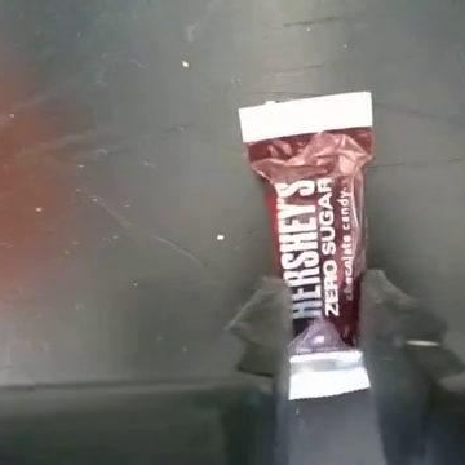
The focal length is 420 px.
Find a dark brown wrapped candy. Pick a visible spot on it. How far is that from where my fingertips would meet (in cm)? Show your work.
Where the fingertips would meet: at (322, 301), depth ≈ 10.9 cm
Dark brown wrapped candy: at (315, 225), depth ≈ 9.8 cm
Forward = object depth − fingertip depth = 9.8 − 10.9 = -1.1 cm
Right of the fingertips ≈ -0.3 cm
Down from the fingertips ≈ -2.0 cm
Distance = √(forward² + right² + down²) = √((-1.1)² + (-0.3)² + (-2.0)²) = 2.3 cm
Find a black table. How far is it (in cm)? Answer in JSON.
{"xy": [63, 258], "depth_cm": 10.7}
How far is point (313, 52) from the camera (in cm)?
10.2
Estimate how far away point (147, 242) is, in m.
0.106
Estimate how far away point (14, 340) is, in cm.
10.8
